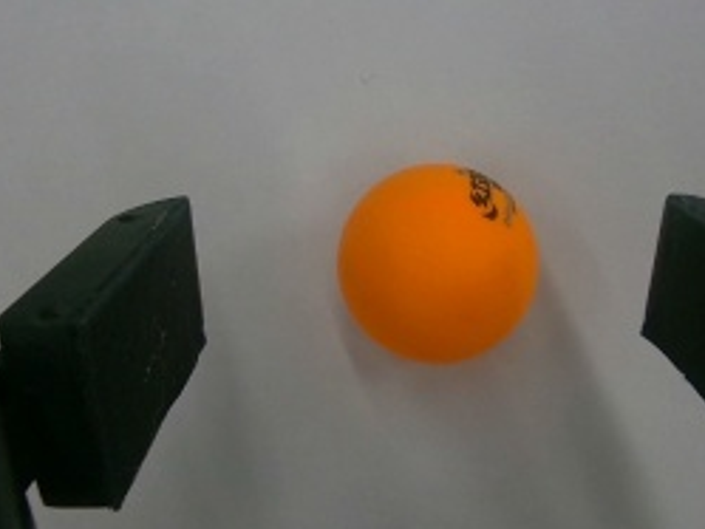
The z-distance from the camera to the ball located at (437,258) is 11 cm.
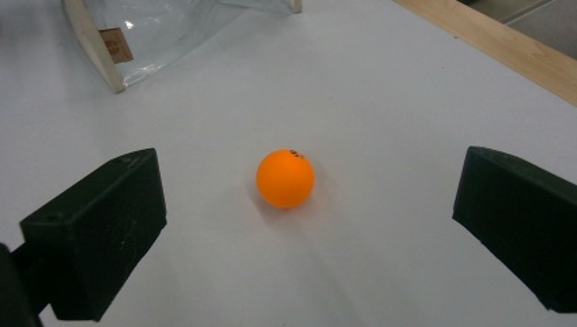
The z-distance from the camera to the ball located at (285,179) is 19 cm.
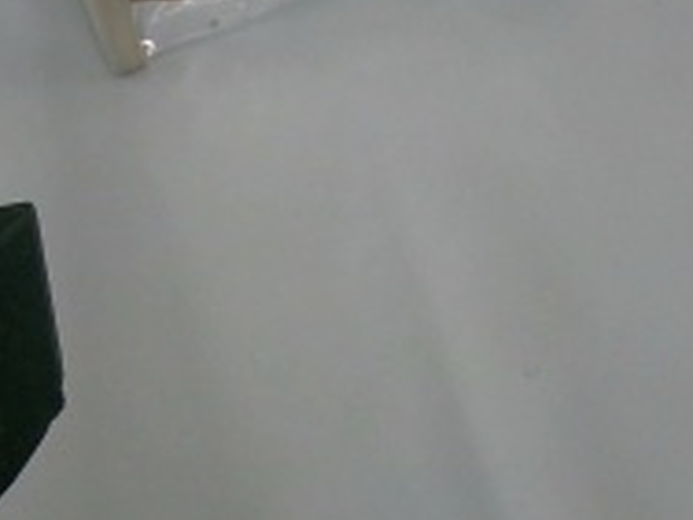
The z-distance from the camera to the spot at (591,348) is 22 cm.
